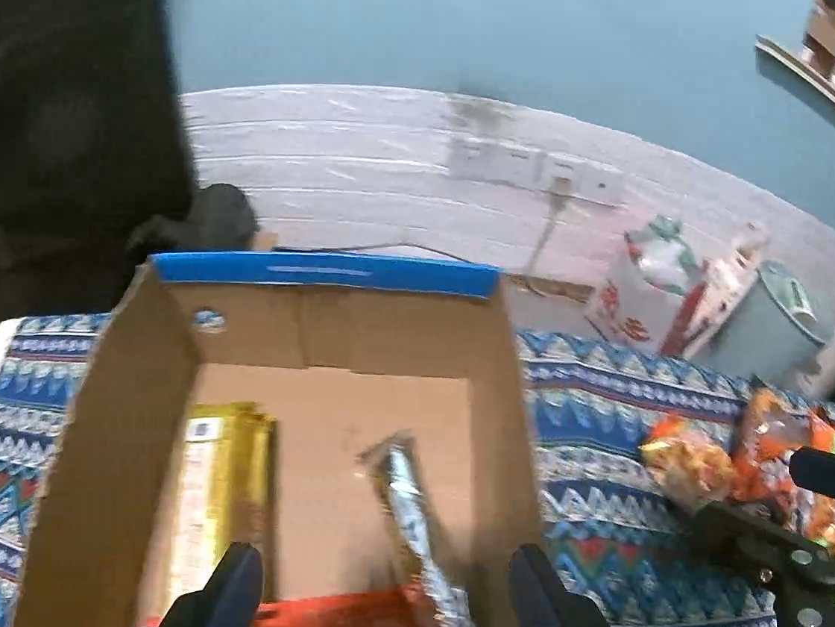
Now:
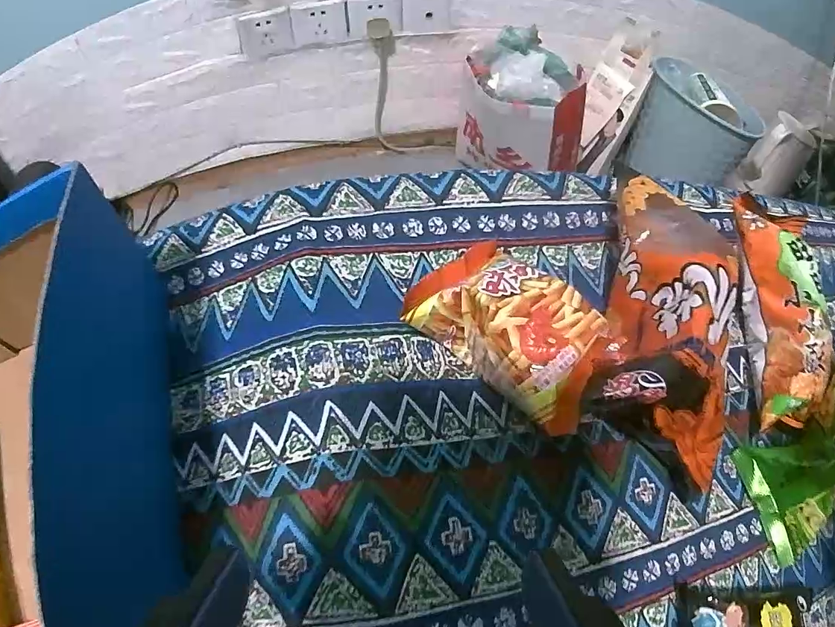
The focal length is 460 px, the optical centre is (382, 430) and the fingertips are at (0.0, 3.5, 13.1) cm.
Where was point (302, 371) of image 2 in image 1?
[578, 464]
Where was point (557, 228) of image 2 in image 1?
[708, 410]
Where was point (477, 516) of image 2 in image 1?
[658, 577]
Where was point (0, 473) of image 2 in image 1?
[276, 461]
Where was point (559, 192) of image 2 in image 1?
[713, 386]
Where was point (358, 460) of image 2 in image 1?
[610, 528]
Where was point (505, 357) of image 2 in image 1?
[695, 484]
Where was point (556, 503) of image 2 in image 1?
[694, 580]
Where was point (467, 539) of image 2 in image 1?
[653, 589]
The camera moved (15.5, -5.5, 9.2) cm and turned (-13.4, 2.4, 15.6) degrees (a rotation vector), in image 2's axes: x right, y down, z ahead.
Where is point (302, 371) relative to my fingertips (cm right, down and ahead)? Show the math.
Match in image 1: (578, 464)
Lens distortion: too large to triangulate
Depth by eye ≈ 20.8 cm
Right of the camera = (x - centre x) × depth / focal length = (302 - 382) × 20.8 / 460 = -3.6 cm
Down from the camera = (y - centre y) × depth / focal length = (371 - 430) × 20.8 / 460 = -2.7 cm
From the fingertips = (right, down, depth) - fingertips = (-3.6, -2.7, 20.8) - (0.0, 3.5, 13.1) = (-3.6, -6.2, 7.7) cm
Between the fingers? no
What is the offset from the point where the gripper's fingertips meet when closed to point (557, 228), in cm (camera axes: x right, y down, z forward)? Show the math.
Match in image 1: (708, 410)
Lens distortion: too large to triangulate
Depth by eye ≈ 24.3 cm
Right of the camera ≈ 10.5 cm
Down from the camera ≈ -12.2 cm
From the fingertips = (right, down, depth) - fingertips = (10.5, -12.2, 24.3) - (0.0, 3.5, 13.1) = (10.5, -15.7, 11.2) cm
Between the fingers? no
